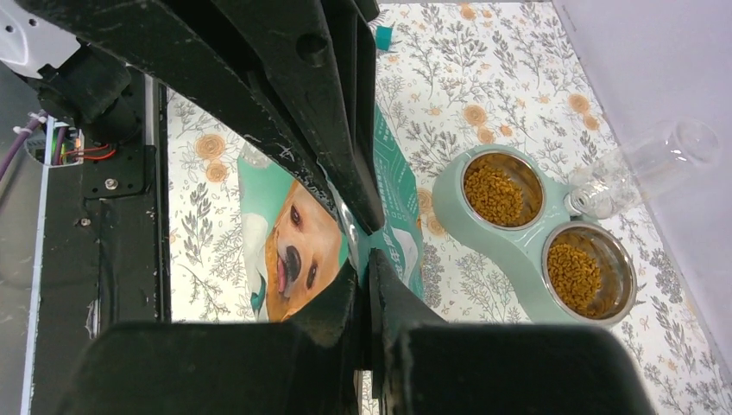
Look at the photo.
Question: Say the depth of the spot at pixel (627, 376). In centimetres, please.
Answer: approx. 3.1 centimetres

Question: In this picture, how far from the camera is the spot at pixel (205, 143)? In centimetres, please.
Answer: approx. 51.3 centimetres

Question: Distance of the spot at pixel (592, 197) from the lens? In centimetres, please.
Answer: approx. 47.1 centimetres

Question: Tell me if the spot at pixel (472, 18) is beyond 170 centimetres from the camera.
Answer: no

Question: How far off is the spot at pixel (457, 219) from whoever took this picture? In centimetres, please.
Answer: approx. 49.9 centimetres

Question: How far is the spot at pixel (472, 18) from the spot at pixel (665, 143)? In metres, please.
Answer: approx. 0.438 metres

